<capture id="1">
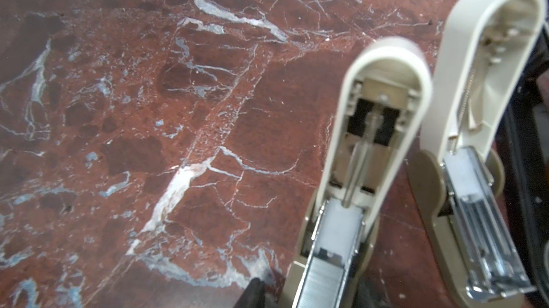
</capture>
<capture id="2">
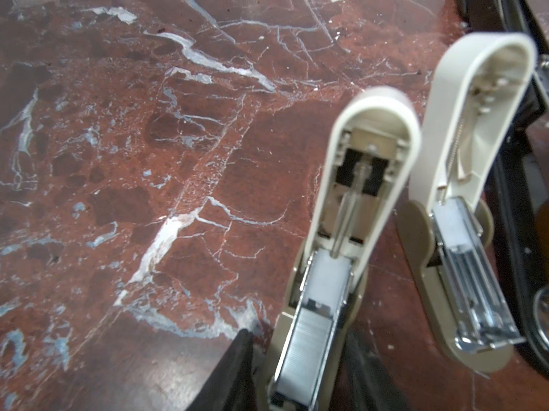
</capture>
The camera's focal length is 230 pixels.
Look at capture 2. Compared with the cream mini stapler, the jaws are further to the left in the image.
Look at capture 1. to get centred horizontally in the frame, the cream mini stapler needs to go left.
